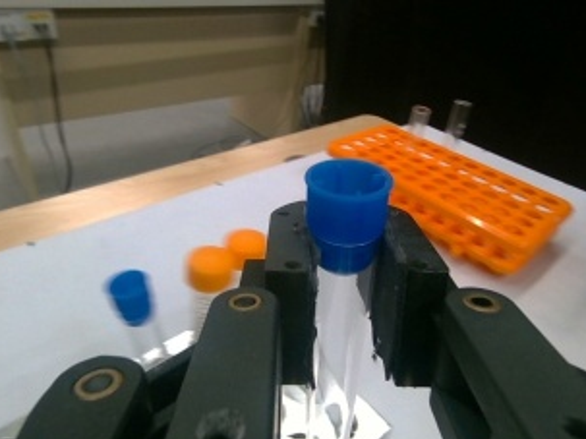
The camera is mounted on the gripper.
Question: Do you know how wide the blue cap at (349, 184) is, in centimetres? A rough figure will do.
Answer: 2 cm

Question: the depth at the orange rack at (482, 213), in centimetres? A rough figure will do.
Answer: 39 cm

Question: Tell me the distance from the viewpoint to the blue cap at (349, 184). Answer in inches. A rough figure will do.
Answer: 4 in

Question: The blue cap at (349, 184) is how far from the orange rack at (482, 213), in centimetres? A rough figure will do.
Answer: 32 cm

